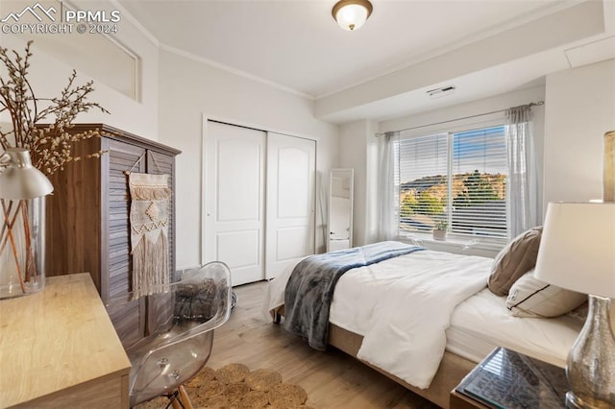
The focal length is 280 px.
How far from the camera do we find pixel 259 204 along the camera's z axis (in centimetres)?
406

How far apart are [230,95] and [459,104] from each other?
3.05 m

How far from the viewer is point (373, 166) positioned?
15.3 ft

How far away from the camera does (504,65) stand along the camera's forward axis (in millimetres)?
2717

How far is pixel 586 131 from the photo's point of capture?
259 centimetres

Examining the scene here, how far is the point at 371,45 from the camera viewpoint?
3.02m

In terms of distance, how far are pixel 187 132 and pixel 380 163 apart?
296 cm

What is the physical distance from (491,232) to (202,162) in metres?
3.69

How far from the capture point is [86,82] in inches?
83.4

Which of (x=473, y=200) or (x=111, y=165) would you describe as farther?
(x=473, y=200)

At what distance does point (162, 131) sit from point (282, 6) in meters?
1.78

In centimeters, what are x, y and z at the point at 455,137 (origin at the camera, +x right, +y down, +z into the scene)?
(206, -93, 393)

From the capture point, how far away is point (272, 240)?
420 cm

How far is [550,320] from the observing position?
143 centimetres

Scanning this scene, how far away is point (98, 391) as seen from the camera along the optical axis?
0.69 m

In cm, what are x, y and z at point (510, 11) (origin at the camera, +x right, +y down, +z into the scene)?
(175, -167, 244)

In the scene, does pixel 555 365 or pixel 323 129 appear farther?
pixel 323 129

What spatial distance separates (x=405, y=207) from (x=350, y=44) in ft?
8.26

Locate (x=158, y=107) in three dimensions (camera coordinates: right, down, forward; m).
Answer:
(-1.62, -1.05, 3.07)

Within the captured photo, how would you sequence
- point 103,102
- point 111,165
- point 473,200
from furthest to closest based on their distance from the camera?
point 473,200
point 103,102
point 111,165

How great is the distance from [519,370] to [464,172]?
3.30 meters

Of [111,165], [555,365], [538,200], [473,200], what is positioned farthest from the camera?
[473,200]

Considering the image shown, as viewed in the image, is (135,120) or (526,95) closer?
(135,120)
